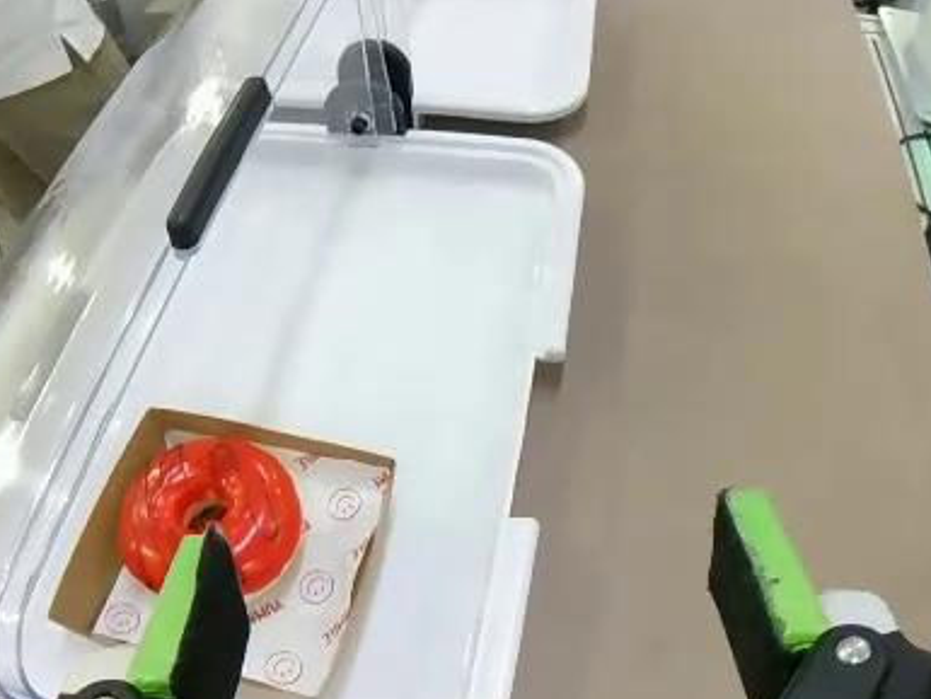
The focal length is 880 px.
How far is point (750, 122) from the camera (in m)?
0.669
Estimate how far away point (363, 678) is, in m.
0.371
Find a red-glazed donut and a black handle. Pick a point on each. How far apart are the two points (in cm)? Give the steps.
Red-glazed donut: pixel (228, 482), depth: about 42.1 cm
Black handle: pixel (206, 187), depth: about 35.2 cm
Offset across the image: about 13.7 cm
Depth offset = 42.1 - 35.2 = 6.9 cm
Distance = sqrt(offset across the image^2 + depth offset^2) = sqrt(13.7^2 + 6.9^2) = 15.3 cm
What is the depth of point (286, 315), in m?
0.519
